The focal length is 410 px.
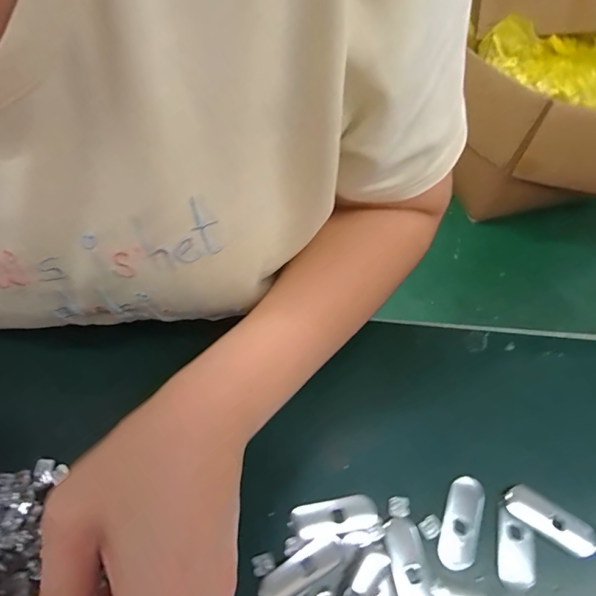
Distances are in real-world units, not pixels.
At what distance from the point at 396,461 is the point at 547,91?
1.023 meters

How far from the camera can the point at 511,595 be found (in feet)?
0.736

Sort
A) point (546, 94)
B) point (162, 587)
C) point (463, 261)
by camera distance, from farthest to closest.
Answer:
point (463, 261), point (546, 94), point (162, 587)

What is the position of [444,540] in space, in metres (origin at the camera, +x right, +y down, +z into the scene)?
(0.087, 0.143, 0.241)

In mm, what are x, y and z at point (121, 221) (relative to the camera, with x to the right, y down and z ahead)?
(-81, -35, 186)

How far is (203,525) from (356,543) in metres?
0.126

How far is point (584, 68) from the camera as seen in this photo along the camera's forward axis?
0.954 metres

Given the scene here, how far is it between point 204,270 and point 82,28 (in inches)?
4.26

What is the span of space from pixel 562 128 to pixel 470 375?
0.994m

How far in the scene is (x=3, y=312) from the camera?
0.239 meters

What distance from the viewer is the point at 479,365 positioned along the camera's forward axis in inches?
11.66

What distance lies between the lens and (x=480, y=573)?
232 millimetres

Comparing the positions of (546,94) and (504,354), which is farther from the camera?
(546,94)

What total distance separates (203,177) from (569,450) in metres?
0.284

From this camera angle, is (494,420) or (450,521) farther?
(494,420)

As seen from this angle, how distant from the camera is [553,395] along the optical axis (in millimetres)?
288

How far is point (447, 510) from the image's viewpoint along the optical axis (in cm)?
24.8

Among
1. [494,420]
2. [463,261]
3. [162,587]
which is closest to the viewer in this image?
[162,587]

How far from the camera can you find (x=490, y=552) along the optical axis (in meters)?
0.237

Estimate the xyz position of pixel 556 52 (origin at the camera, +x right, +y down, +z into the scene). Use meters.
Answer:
(0.622, -0.591, 0.977)

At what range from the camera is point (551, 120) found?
1001 mm

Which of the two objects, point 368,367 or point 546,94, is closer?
point 368,367

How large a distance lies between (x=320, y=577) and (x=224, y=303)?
0.165 metres
